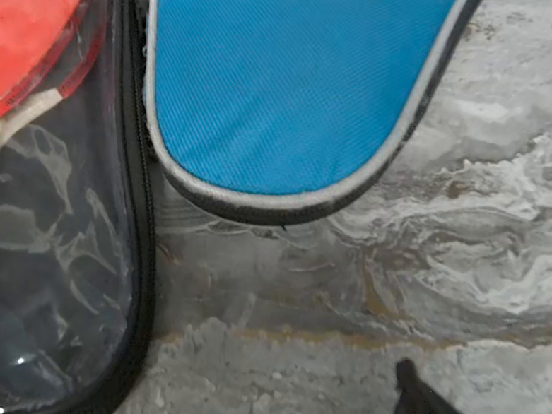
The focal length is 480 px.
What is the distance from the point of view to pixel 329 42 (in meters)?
0.175

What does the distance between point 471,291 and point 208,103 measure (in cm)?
10.3

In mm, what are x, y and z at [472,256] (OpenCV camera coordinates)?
(63, 14, 180)

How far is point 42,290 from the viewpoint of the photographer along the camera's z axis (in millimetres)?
148

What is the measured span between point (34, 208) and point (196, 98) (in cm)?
6.9

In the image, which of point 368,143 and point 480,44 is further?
point 480,44

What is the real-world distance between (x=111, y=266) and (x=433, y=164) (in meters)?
0.123

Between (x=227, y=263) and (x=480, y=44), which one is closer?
(x=227, y=263)

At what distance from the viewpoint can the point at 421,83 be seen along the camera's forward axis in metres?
0.172

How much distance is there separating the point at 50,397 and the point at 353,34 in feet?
0.498

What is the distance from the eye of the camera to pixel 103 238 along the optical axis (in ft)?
0.512

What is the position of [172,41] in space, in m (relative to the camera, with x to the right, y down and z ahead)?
(-0.040, -0.060, 0.173)

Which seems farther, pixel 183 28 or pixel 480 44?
pixel 480 44

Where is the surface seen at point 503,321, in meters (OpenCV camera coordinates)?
(0.068, 0.032, 0.173)

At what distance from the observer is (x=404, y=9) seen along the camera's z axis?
183mm

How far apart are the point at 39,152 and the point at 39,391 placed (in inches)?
3.06

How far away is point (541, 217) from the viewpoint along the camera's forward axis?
0.615ft

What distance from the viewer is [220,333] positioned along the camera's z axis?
0.165 meters

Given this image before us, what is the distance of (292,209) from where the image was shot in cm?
15.8

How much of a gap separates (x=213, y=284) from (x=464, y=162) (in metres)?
0.102

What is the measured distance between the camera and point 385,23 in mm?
179
